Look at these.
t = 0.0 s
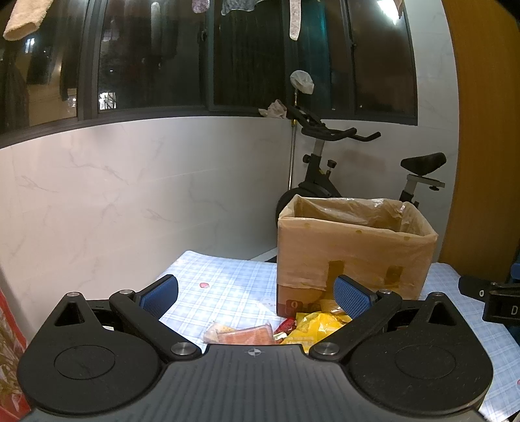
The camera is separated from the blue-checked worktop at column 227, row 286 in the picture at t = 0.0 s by 583 mm.
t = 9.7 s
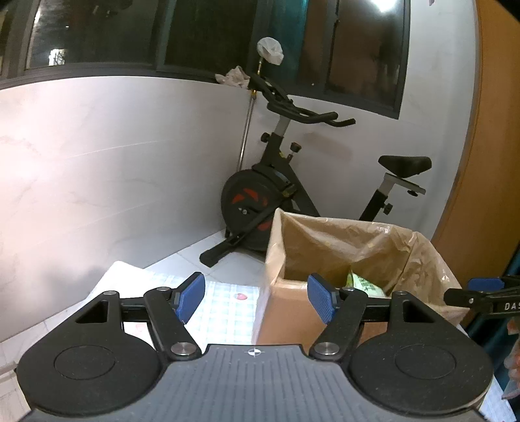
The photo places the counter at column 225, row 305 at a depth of 461 mm.
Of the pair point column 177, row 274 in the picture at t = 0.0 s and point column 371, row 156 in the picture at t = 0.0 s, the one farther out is point column 371, row 156 in the picture at t = 0.0 s.
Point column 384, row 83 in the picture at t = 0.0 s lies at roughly 1250 mm from the camera.
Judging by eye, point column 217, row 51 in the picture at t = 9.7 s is 1260 mm from the camera.
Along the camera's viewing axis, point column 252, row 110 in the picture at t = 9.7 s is 1529 mm out.
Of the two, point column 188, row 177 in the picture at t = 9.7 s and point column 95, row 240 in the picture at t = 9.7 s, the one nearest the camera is point column 95, row 240 in the picture at t = 9.7 s.
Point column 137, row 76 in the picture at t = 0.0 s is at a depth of 1085 mm.
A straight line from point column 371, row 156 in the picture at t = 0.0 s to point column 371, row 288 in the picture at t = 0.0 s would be 1204 mm long.
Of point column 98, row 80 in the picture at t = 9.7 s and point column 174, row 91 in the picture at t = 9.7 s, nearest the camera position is point column 98, row 80 in the picture at t = 9.7 s.
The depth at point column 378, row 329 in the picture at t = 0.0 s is 69 mm.
